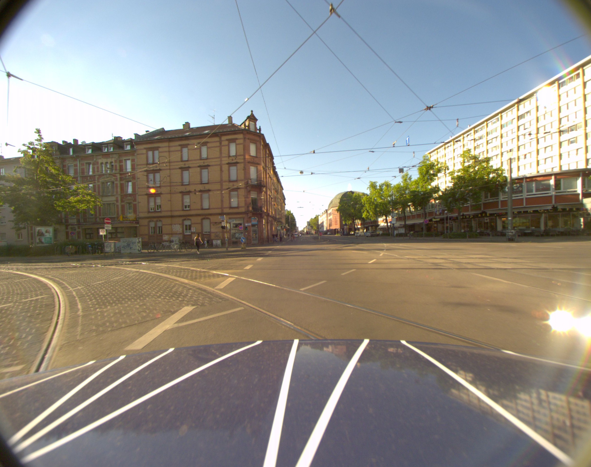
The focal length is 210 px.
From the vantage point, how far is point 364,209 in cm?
7627

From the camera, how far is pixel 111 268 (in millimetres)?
10959

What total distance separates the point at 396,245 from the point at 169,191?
33269 mm

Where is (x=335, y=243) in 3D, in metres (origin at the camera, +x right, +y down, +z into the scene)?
(2.45, 0.48, 13.10)

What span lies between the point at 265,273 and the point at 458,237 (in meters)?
13.3

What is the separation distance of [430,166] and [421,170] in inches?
66.3

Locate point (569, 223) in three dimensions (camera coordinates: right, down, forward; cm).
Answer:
(3207, -141, 2440)

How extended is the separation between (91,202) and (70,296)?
3237cm

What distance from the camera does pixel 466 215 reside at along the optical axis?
3724 cm

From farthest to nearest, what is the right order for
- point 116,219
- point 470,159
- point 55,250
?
1. point 116,219
2. point 470,159
3. point 55,250

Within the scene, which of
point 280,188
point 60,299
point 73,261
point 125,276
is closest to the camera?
point 60,299

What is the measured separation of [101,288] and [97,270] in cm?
550

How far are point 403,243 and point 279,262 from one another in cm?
689

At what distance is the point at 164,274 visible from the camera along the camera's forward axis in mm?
8788

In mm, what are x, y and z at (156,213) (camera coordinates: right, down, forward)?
(-21786, -3470, 32167)

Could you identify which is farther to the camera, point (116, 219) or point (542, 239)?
point (116, 219)

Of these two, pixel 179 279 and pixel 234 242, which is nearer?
pixel 179 279

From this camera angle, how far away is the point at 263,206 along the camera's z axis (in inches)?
1204

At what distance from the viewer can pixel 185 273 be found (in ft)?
29.4

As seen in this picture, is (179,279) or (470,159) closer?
(179,279)

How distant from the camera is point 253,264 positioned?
11.2 m

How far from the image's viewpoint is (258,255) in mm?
15736

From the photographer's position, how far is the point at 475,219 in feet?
118
